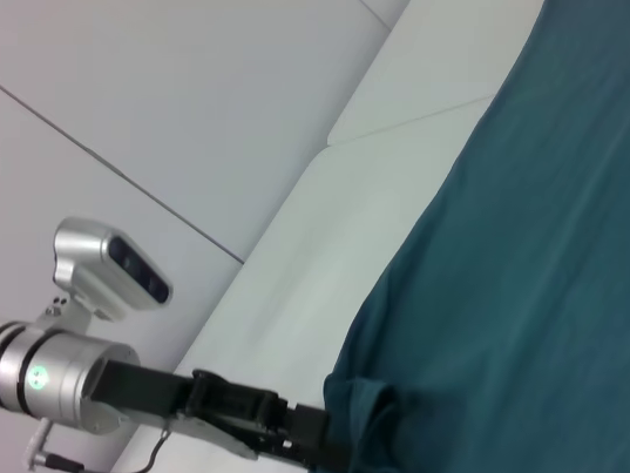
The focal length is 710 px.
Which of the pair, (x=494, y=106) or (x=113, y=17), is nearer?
(x=494, y=106)

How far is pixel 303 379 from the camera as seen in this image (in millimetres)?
600

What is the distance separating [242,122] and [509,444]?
2.254ft

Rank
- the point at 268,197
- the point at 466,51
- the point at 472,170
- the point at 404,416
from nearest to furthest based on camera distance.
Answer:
1. the point at 404,416
2. the point at 472,170
3. the point at 466,51
4. the point at 268,197

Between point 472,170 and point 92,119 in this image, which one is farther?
point 92,119

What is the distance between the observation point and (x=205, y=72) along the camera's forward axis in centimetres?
94.6

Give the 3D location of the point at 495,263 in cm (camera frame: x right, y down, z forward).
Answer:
(12.0, 1.8, 47.3)

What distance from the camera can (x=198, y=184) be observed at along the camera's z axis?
94.5 cm

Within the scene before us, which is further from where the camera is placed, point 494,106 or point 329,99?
point 329,99

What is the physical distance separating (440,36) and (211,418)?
1.925 feet

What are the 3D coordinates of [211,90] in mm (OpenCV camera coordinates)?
(-137, -193, 951)

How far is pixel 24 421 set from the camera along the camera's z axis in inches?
33.48

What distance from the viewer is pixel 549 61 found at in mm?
587

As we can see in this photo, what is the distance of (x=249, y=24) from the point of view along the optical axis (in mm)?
972

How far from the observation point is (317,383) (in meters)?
0.578

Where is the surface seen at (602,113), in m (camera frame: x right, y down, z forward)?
(0.194, -0.083, 0.484)

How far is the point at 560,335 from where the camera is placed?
38.6cm

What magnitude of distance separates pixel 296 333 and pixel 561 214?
301 mm

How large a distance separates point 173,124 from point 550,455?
703mm

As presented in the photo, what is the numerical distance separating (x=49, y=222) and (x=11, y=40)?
21.4cm

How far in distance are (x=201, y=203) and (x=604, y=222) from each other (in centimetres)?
62.2

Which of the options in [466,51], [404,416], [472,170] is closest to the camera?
[404,416]

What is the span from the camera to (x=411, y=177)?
0.676 metres
